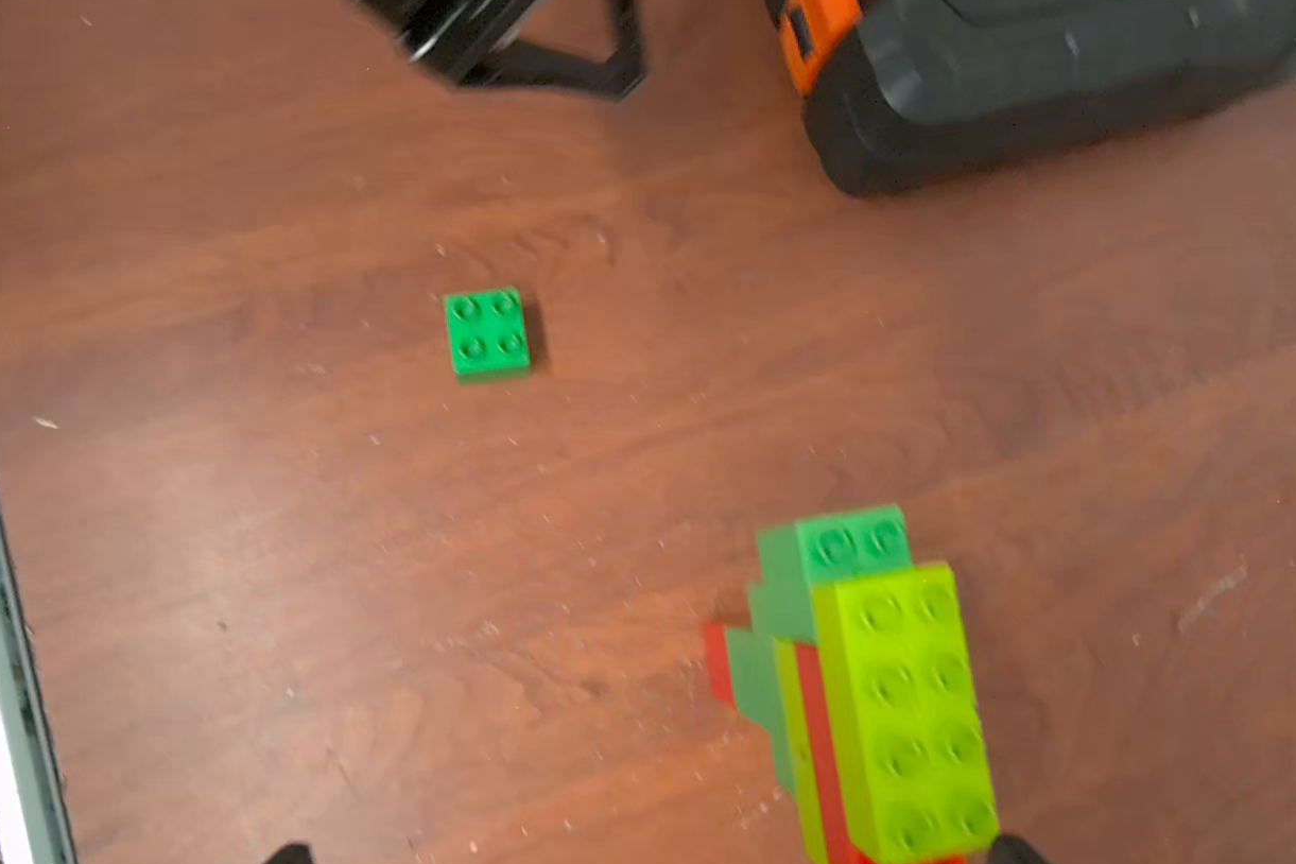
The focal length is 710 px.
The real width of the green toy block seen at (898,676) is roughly 3.6 centimeters.
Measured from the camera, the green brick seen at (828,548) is 19.6 centimeters away.
